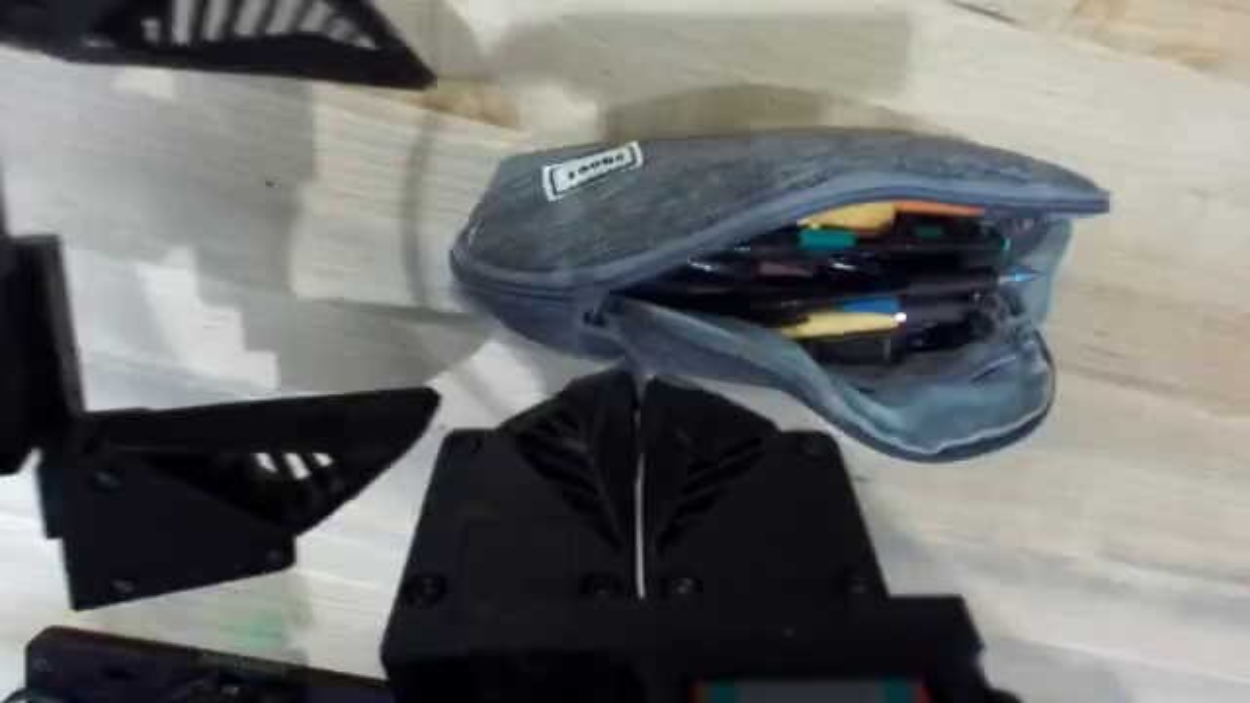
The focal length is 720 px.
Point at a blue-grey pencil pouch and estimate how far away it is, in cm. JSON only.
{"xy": [596, 215], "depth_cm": 23.8}
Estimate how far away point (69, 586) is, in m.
0.18
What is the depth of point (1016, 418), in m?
0.25
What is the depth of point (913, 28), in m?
0.29
